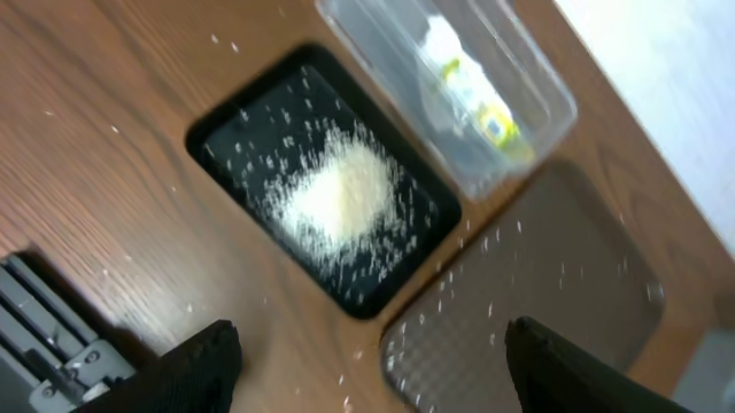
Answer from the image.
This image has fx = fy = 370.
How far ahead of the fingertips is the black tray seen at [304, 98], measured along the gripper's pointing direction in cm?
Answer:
The remaining forward travel before the fingers are even with the black tray seen at [304, 98] is 37.1 cm.
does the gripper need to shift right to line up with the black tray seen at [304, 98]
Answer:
nope
